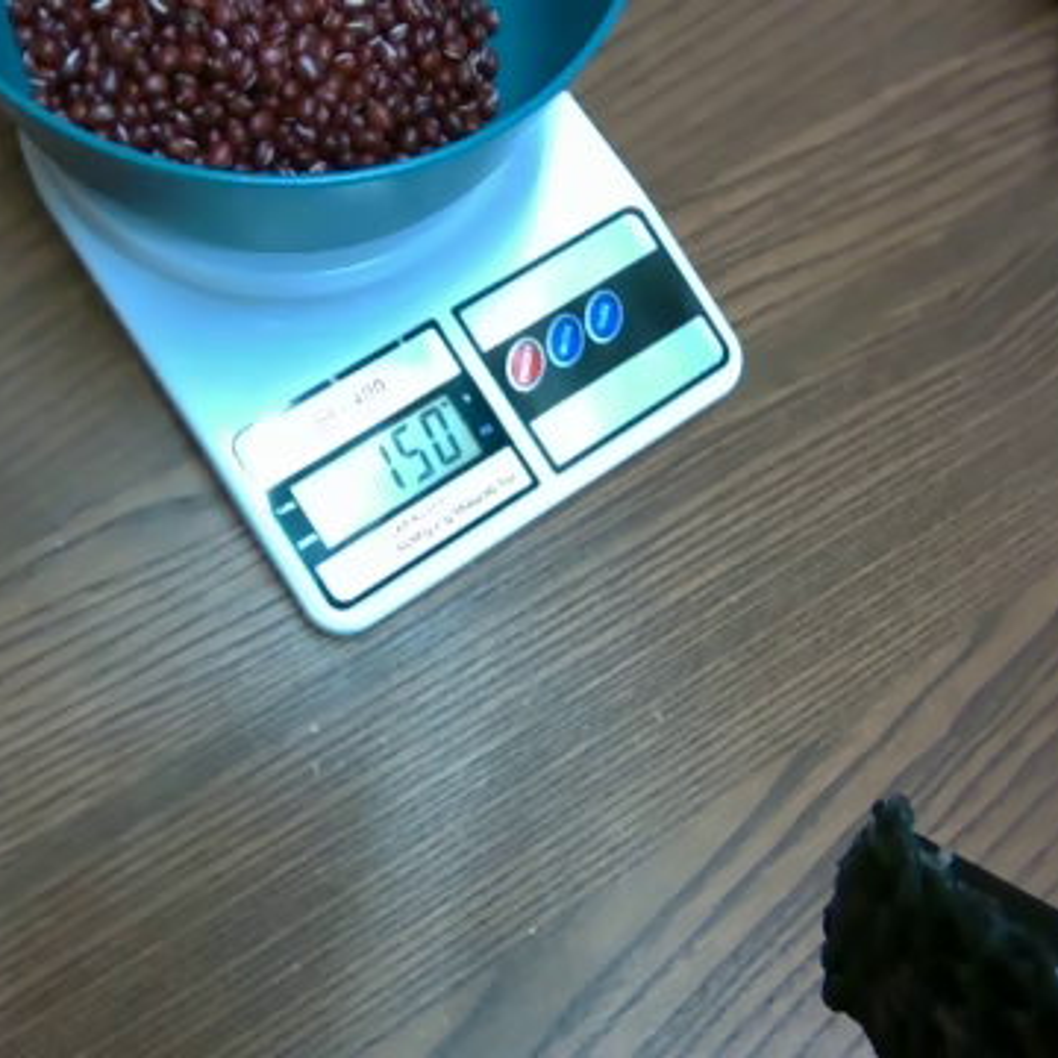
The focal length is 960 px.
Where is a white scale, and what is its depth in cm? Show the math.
Position in the image: (418, 377)
Edge pixels: (174, 401), (599, 133)
Apparent span = sqrt((599 - 174)^2 + (401 - 133)^2) = 502 px
True span ≈ 15.1 cm
Depth = focal length * true span / apparent span = 960 * 15.1 / 502 = 28.9 cm
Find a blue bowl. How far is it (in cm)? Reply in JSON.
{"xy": [283, 216], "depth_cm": 20.7}
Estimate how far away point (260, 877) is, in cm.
25.3
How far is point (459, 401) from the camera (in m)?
0.27
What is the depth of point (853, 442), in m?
0.30
